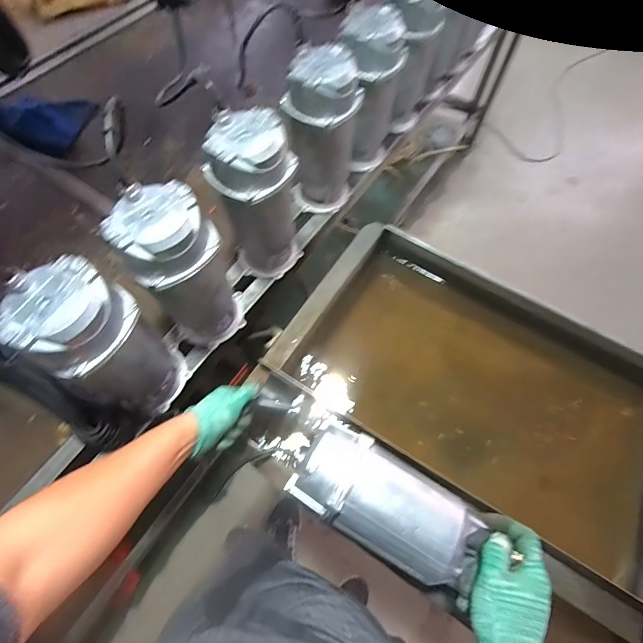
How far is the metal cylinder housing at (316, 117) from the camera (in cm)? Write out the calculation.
Opposite edges: (331, 43), (306, 211)
Actual size ≈ 35.1 cm
Size in the image = sqrt((331 - 306)^2 + (211 - 43)^2) = 170 px
Focal length ≈ 370 px
Distance from the camera = focal length * actual size / size in the image = 370 * 35.1 / 170 = 76.4 cm
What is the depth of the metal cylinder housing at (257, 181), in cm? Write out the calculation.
Opposite edges: (222, 110), (285, 273)
Actual size ≈ 32.2 cm
Size in the image = sqrt((285 - 222)^2 + (273 - 110)^2) = 175 px
Distance from the camera = focal length * actual size / size in the image = 370 * 32.2 / 175 = 68.1 cm
